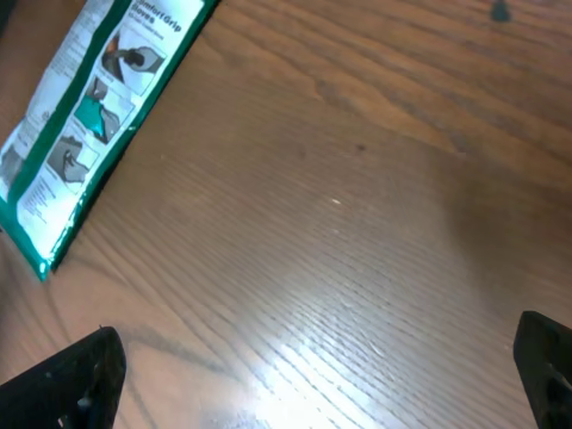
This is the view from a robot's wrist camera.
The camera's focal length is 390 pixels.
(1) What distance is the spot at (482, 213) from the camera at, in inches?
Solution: 7.6 inches
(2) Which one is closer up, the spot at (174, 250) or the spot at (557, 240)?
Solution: The spot at (557, 240)
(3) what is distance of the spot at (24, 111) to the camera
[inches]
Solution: 15.2 inches
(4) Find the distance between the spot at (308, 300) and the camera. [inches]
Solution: 9.1 inches
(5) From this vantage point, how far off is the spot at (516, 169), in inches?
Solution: 7.5 inches
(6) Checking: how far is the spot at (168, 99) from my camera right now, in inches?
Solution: 12.0 inches
